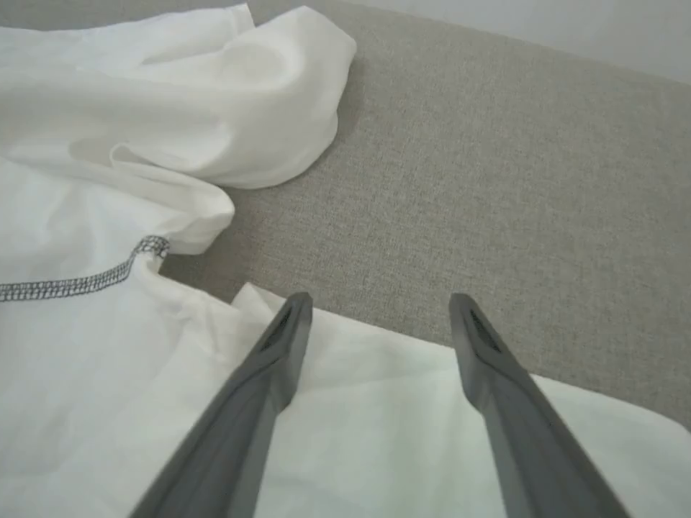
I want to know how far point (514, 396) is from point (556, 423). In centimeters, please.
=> 0.9 centimeters
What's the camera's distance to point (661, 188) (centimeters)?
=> 20.2 centimeters
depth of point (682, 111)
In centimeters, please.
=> 25.2 centimeters
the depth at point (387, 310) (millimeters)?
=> 162 millimeters
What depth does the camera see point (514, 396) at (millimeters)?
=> 69 millimeters
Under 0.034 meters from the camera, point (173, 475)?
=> No
